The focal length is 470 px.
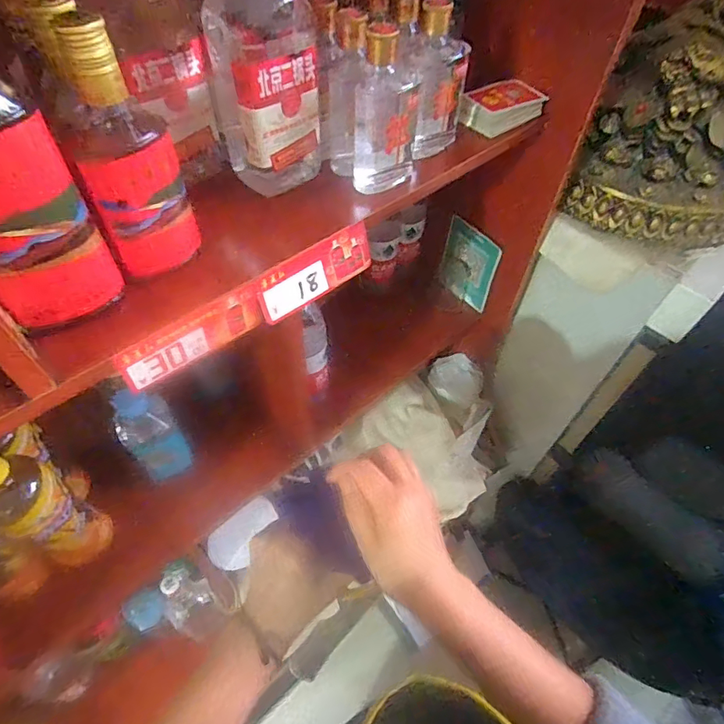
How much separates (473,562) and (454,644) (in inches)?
41.76

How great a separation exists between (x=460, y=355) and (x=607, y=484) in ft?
2.00

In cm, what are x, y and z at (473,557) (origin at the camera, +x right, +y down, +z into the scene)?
(31.8, 55.5, 133.5)

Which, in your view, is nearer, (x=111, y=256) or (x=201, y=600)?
(x=111, y=256)

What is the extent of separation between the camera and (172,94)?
0.38 m

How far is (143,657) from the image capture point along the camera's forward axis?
81.0cm

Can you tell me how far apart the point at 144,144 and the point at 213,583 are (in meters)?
0.65

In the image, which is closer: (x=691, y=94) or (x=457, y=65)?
(x=457, y=65)

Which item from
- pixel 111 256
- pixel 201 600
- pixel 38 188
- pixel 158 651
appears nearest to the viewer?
pixel 38 188

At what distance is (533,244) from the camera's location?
2.193ft

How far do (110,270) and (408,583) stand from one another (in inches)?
12.76

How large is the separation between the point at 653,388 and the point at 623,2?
92.3 centimetres

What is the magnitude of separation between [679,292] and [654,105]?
22.7cm

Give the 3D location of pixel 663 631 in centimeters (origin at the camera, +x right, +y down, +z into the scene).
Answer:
(71.7, 64.1, 111.9)

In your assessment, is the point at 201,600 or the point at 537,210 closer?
the point at 537,210

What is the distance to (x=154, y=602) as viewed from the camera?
0.74 m

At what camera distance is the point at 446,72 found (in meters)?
0.44

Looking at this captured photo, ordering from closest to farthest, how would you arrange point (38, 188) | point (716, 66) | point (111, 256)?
point (38, 188)
point (111, 256)
point (716, 66)

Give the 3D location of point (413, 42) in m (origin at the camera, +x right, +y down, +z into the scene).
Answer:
(0.046, -0.288, 0.424)

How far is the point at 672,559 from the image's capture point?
111.9cm

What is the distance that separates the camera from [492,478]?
4.310 ft

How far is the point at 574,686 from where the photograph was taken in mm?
368

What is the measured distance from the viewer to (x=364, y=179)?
43.8 centimetres
